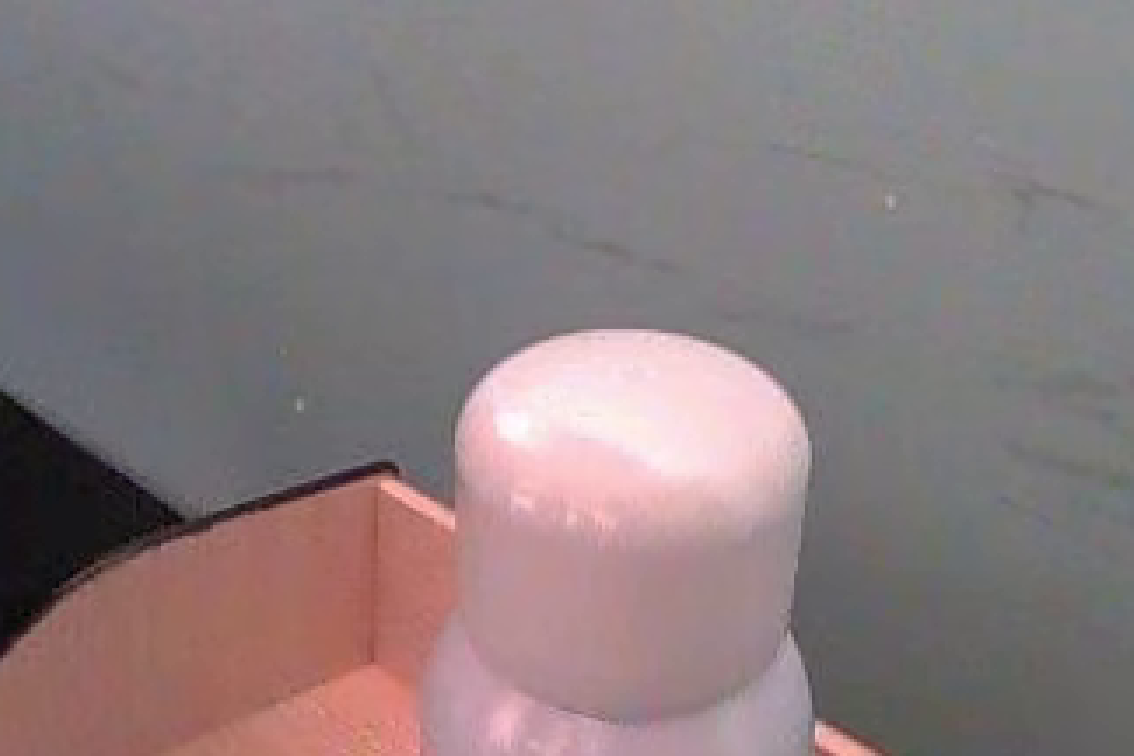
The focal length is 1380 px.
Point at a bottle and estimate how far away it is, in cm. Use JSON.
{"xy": [614, 708], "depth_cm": 12.4}
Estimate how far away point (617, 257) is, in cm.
39.5
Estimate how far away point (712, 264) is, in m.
0.37
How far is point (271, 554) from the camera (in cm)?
32.6
